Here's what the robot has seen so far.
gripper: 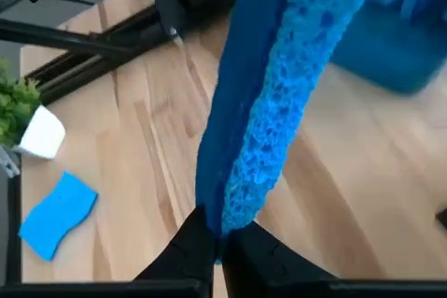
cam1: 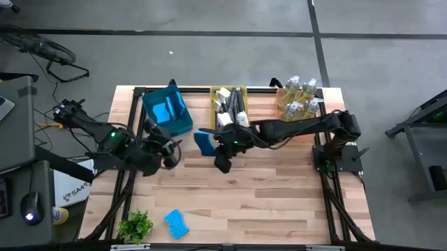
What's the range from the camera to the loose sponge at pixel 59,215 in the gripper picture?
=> 40 centimeters
